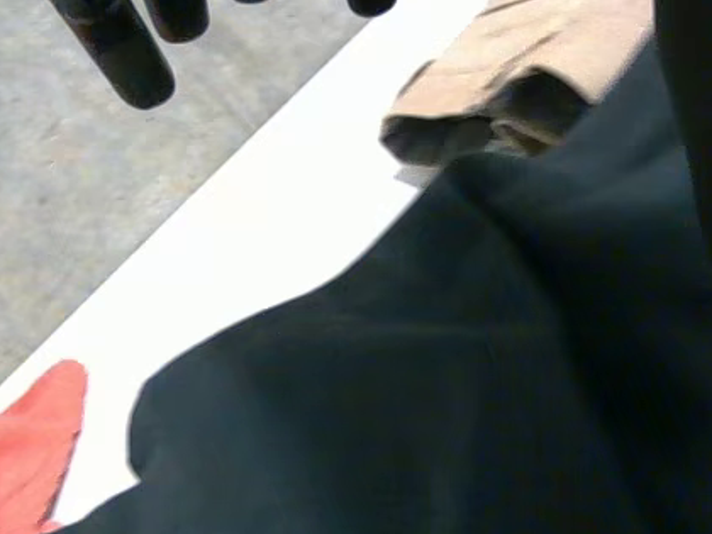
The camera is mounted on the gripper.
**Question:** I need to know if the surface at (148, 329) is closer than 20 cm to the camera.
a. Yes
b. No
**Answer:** b

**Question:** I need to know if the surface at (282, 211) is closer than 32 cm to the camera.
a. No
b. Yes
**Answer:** a

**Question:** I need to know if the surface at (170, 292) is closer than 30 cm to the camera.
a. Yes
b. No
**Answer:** b

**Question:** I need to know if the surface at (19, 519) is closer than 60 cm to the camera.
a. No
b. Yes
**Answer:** b

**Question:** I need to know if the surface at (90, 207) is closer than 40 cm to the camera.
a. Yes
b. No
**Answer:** b

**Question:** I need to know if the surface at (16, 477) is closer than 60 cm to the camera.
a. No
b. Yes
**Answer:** b

